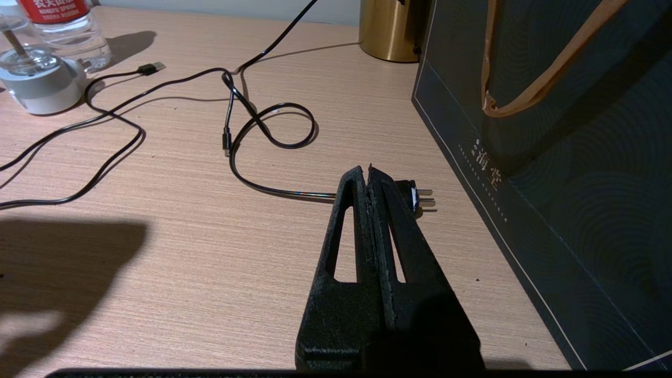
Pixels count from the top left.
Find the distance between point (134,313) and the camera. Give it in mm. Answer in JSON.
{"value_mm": 228}
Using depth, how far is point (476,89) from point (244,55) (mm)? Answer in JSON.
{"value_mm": 338}
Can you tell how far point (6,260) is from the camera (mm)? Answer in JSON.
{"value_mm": 252}
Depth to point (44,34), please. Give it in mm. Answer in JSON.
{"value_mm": 386}
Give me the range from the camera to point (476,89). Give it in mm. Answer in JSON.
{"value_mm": 276}
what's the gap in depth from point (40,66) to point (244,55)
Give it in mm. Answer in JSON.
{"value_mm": 130}
